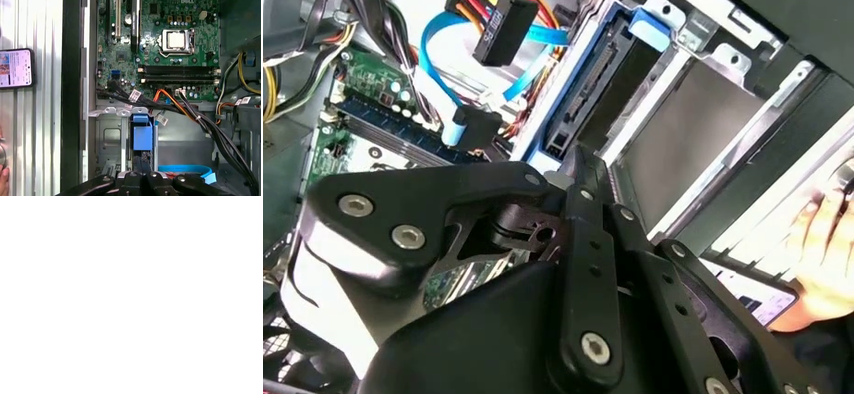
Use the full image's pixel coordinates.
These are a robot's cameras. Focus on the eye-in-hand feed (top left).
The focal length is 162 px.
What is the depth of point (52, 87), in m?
0.339
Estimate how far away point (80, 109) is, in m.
0.167
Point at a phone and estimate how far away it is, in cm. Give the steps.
Location: (14, 67)
Endpoints: (16, 49), (17, 87)
Apparent span = √((17 − 16)² + (87 − 49)²) = 38 px
Actual span ≈ 7.8 cm
Distance from the camera = focal length × actual span / apparent span = 162 × 7.8 / 38 = 33.3 cm
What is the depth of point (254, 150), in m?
0.229
